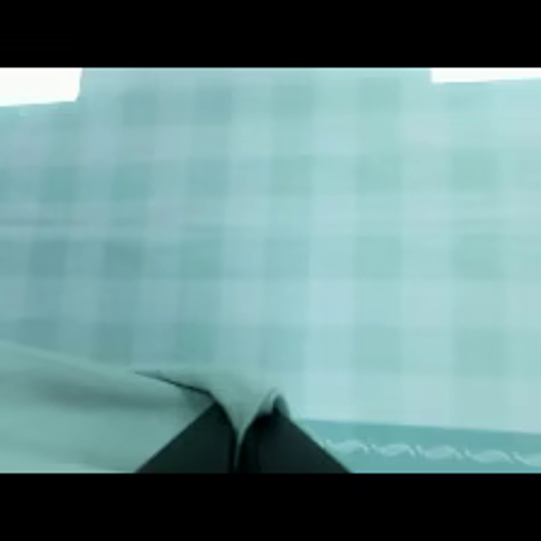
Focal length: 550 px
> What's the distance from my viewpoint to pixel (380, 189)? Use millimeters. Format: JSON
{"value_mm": 507}
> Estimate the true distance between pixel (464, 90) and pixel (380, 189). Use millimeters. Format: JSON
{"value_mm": 114}
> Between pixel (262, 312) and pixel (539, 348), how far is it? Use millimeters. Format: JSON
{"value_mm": 228}
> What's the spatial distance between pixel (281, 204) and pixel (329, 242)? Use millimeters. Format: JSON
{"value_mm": 61}
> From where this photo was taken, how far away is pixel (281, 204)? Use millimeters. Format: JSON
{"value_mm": 523}
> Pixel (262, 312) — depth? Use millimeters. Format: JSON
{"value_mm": 500}
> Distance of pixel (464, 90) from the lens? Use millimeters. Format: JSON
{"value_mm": 500}
